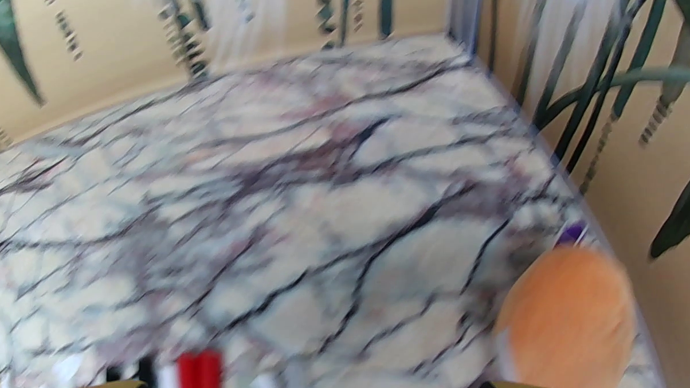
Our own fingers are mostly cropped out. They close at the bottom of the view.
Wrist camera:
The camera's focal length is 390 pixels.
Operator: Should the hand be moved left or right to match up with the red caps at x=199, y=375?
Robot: left
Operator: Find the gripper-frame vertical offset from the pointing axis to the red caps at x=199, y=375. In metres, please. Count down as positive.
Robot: 0.151
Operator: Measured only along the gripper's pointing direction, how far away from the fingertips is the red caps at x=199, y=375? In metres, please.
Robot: 0.104
